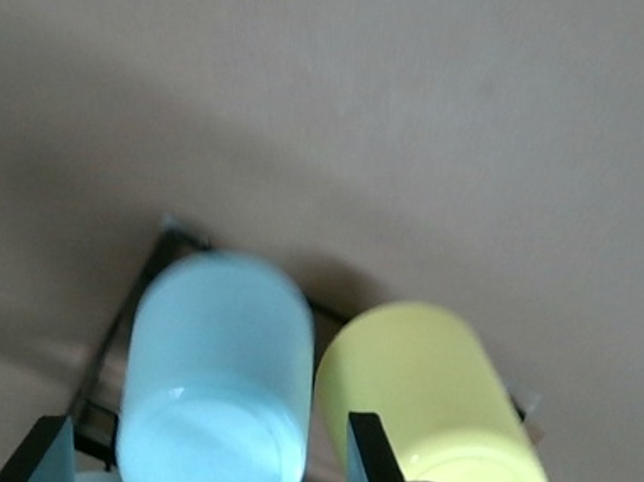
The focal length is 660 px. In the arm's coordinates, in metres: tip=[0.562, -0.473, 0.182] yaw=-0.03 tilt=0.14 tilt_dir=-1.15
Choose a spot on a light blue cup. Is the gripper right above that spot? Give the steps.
Light blue cup: pixel (210, 447)
Spot straight below the gripper: (210, 376)
Gap right in the picture ≈ 0.000 m
Gap up in the picture ≈ -0.021 m
Picture right, in the arm's axes = (cos(yaw), sin(yaw)) = (cos(-0.03), sin(-0.03)) = (1.000, -0.030)
Picture up, in the arm's axes = (-sin(yaw), cos(yaw)) = (0.030, 1.000)
Move = gap right × picture right + gap up × picture up = 0.000 × (1.000, -0.030) + (-0.021) × (0.030, 1.000) = (-0.001, -0.021) m
Goal = tip + move = (0.562, -0.473) + (-0.001, -0.021) = (0.561, -0.494) m
Length of the move = √((-0.001)² + (-0.021)²) = 0.021 m
Lined up (within 0.02 m)? 0.021 ≥ 0.02, so no
